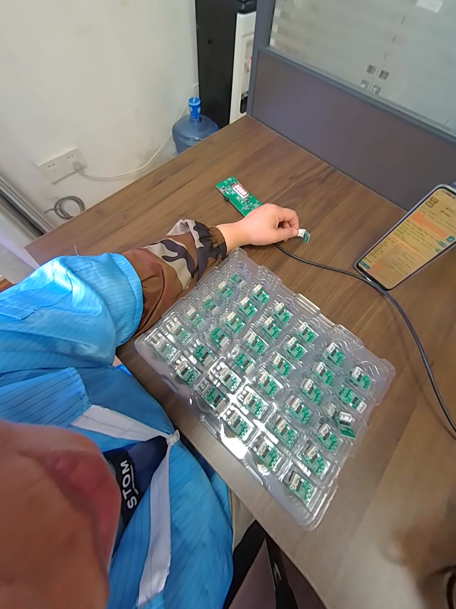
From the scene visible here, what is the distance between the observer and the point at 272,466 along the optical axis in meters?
0.28

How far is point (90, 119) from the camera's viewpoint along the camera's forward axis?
101.3 centimetres

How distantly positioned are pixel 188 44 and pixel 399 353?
4.595ft

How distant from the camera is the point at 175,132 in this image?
1146mm

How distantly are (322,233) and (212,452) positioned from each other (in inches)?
16.15

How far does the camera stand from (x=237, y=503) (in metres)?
0.43

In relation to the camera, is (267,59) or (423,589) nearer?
(423,589)

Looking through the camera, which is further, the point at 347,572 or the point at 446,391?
the point at 446,391

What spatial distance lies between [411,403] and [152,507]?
0.35 metres

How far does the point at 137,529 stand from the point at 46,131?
148.3cm

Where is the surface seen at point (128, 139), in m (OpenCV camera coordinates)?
(-0.535, -0.900, 1.133)

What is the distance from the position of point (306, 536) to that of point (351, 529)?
55 mm

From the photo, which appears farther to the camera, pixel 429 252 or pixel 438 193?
pixel 429 252

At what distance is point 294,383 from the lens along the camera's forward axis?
0.31 metres

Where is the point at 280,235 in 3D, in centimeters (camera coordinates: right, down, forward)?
(9.3, -12.5, 38.1)

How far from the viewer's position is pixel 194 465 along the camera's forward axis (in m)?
0.28

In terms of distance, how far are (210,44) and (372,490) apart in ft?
4.94

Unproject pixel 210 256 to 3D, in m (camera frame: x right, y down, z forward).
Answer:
(-0.027, -0.079, 0.340)

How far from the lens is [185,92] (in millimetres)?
1039

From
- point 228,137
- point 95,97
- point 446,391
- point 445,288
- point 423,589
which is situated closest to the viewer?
point 423,589

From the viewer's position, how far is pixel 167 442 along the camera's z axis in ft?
0.82

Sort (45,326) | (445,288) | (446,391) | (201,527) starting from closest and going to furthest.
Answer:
(45,326) < (201,527) < (446,391) < (445,288)

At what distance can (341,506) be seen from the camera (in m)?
0.30
